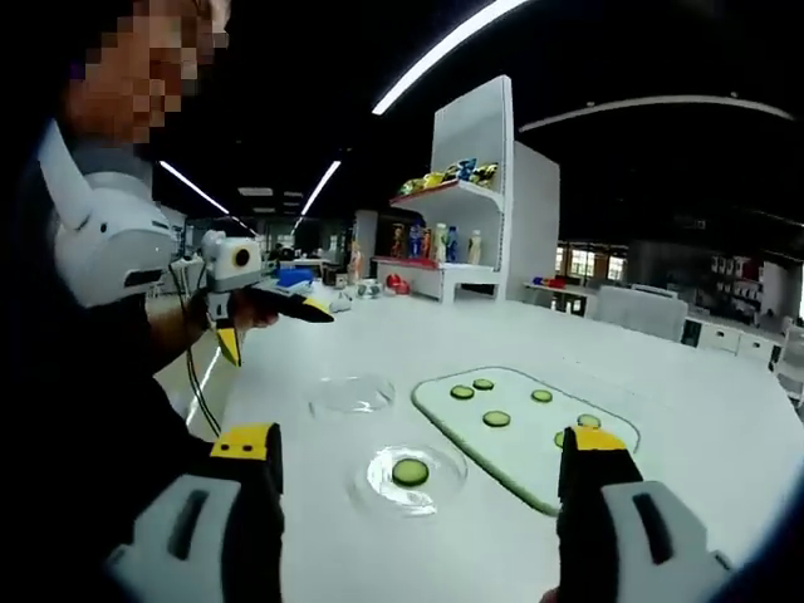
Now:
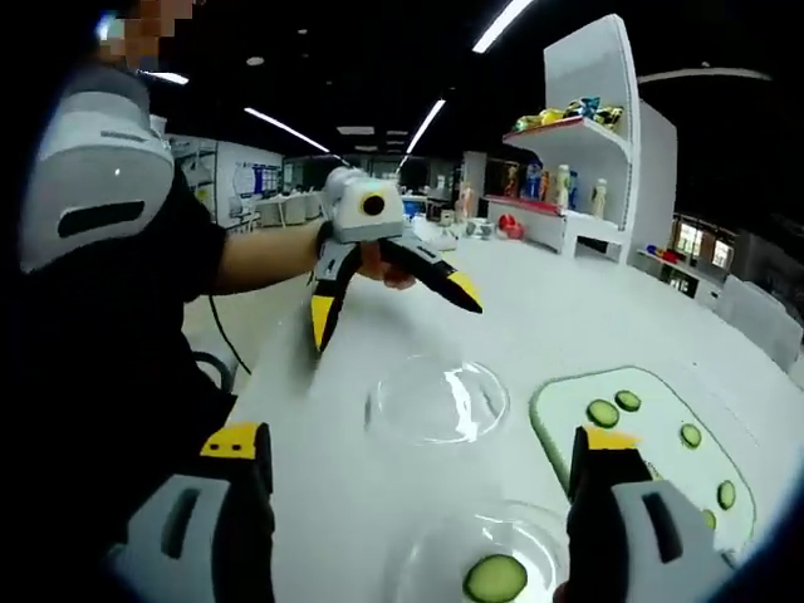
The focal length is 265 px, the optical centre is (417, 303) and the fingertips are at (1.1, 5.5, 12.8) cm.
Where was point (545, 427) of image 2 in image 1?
[423, 404]
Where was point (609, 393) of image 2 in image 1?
[469, 382]
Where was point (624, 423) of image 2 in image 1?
[481, 396]
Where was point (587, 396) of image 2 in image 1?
[452, 385]
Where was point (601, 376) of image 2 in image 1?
[464, 374]
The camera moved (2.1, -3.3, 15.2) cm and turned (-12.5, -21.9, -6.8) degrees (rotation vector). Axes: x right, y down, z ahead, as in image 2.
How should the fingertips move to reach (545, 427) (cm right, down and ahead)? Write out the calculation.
In image 1: (423, 404)
Lens distortion: too large to triangulate
Depth by eye ≈ 17.3 cm
Right of the camera ≈ 10.0 cm
Down from the camera ≈ 9.8 cm
From the fingertips = (right, down, depth) − fingertips = (10.0, 9.8, 17.3) − (1.1, 5.5, 12.8) = (8.9, 4.3, 4.5) cm
Between the fingers? no
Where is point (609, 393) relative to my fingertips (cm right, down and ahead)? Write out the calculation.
In image 1: (469, 382)
Lens distortion: too large to triangulate
Depth by eye ≈ 20.1 cm
Right of the camera ≈ 19.1 cm
Down from the camera ≈ 9.0 cm
From the fingertips = (right, down, depth) − fingertips = (19.1, 9.0, 20.1) − (1.1, 5.5, 12.8) = (18.0, 3.5, 7.3) cm
Between the fingers? no
